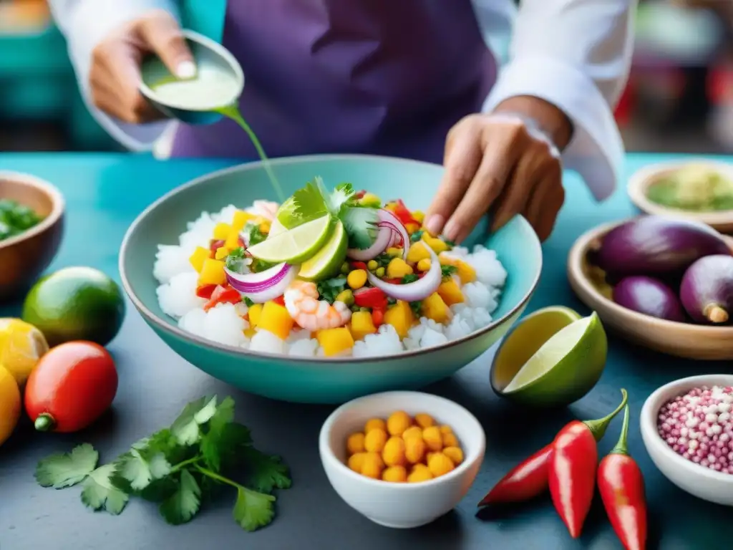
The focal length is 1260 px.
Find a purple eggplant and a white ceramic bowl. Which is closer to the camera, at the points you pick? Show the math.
Purple eggplant: at (658, 246), depth ≈ 89.1 cm
White ceramic bowl: at (401, 494), depth ≈ 67.6 cm
Depths: 67.6 < 89.1
Answer: white ceramic bowl
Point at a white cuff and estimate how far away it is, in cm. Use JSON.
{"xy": [578, 107], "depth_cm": 102.2}
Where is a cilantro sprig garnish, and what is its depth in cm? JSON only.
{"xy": [178, 468], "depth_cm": 72.8}
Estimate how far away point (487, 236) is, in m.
0.926
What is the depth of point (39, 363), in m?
0.790
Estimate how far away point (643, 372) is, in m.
0.845
